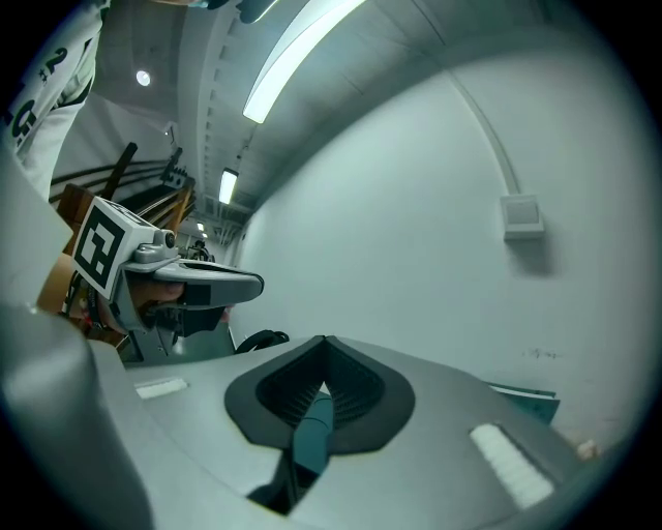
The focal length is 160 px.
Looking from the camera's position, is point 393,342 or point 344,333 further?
point 344,333

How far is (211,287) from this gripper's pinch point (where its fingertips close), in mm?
97

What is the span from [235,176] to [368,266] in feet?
6.740

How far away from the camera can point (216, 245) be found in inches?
165.33

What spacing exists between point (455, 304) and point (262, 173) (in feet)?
8.412

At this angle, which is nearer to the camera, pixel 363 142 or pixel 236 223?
pixel 363 142

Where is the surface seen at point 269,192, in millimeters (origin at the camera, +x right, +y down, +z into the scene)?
(-843, -973, 2068)

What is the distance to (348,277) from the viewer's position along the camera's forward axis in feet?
1.818

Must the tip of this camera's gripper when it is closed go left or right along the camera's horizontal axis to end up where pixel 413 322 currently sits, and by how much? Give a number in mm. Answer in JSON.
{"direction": "right", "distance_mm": 218}

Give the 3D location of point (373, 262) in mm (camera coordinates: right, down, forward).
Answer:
(146, 9, 484)

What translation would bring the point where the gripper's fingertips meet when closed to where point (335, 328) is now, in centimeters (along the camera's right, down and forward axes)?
(3.4, 19.7, 42.8)

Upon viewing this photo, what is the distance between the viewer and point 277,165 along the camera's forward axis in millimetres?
1845

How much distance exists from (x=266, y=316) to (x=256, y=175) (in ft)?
6.912

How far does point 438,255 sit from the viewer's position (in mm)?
336

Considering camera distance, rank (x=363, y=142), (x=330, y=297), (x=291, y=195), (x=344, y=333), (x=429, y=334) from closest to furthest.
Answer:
1. (x=429, y=334)
2. (x=344, y=333)
3. (x=330, y=297)
4. (x=363, y=142)
5. (x=291, y=195)

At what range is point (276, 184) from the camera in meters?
1.863

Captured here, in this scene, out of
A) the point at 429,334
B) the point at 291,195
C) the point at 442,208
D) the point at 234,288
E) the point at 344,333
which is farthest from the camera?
the point at 291,195

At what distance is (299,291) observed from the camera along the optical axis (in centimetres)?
78.8

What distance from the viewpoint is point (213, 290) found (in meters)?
0.116

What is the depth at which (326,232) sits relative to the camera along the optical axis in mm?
730

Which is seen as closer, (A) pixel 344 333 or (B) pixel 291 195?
(A) pixel 344 333

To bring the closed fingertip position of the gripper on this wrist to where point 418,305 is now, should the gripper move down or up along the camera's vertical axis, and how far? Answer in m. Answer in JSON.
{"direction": "down", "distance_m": 0.061}

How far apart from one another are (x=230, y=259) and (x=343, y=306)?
154.57 inches

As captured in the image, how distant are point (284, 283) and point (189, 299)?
85.8cm

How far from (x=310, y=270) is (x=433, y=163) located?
2.152 ft

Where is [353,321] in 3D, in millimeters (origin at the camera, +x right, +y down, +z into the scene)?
(82, 203, 487)

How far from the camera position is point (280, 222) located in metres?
1.293
